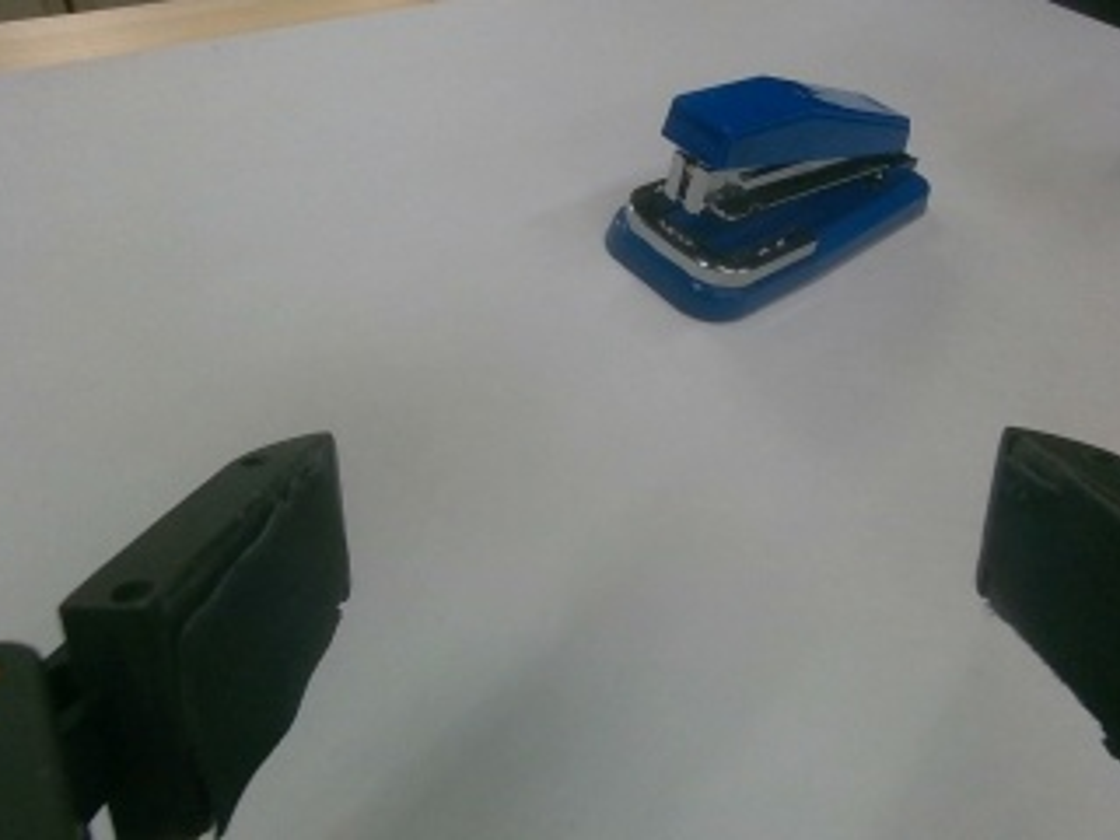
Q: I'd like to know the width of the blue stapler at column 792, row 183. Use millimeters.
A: 69 millimeters
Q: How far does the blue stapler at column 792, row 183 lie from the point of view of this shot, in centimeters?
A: 25 centimeters
